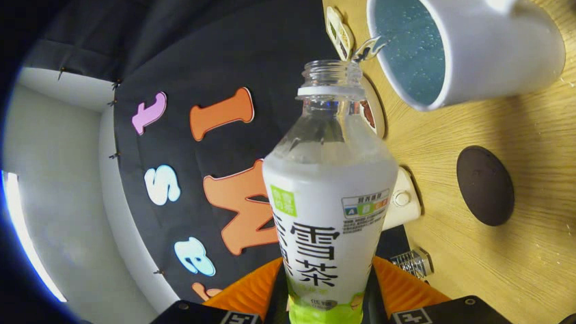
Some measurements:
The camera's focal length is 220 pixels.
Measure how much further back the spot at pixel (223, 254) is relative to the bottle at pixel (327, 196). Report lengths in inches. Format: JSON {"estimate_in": 29.3}
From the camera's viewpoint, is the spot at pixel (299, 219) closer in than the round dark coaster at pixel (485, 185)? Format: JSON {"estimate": true}
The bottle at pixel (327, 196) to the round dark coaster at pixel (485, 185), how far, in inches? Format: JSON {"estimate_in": 7.8}
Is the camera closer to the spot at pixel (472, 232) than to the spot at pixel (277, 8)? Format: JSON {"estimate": true}
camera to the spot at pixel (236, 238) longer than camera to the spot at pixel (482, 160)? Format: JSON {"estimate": true}
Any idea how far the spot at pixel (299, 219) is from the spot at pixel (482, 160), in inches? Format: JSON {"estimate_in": 7.6}
